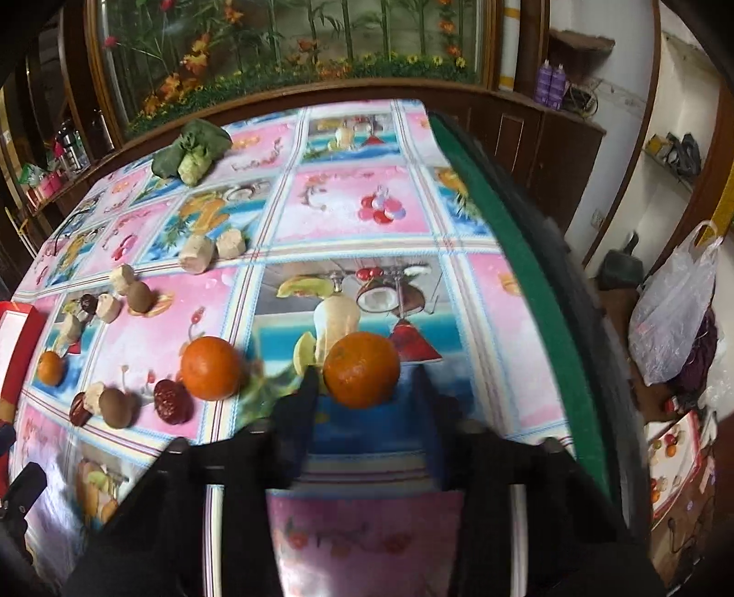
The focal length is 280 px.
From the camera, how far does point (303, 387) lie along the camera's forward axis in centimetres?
10.1

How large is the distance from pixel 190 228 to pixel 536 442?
319 mm

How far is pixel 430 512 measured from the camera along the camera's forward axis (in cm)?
9.6

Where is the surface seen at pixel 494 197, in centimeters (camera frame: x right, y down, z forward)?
(12.9, -10.3, 24.3)

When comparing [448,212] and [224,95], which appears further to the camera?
[224,95]

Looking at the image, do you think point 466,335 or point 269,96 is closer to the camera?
point 466,335

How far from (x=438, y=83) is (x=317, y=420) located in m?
1.221

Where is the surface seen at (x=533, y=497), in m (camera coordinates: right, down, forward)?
(0.046, 0.052, 0.052)

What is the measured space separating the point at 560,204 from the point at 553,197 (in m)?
0.079

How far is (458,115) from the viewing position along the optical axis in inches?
37.45

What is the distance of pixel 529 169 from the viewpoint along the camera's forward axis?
981 mm

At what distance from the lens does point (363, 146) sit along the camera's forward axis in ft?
1.068

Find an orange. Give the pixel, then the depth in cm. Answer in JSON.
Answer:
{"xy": [361, 370], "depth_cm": 11.0}

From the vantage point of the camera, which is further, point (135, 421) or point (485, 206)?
point (485, 206)

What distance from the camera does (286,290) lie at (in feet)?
0.585

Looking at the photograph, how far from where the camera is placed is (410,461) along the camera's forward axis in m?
0.112

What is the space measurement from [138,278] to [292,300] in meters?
0.164

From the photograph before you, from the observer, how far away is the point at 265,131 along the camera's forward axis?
13.95 inches
